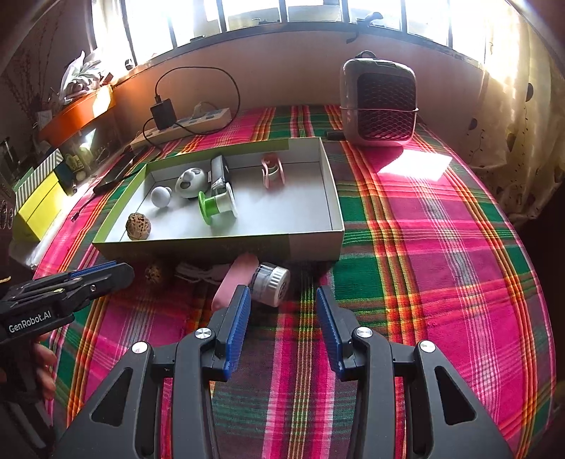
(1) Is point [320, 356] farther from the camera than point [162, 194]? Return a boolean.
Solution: false
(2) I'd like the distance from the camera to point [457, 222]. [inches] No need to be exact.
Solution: 7
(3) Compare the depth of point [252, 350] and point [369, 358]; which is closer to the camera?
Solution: point [369, 358]
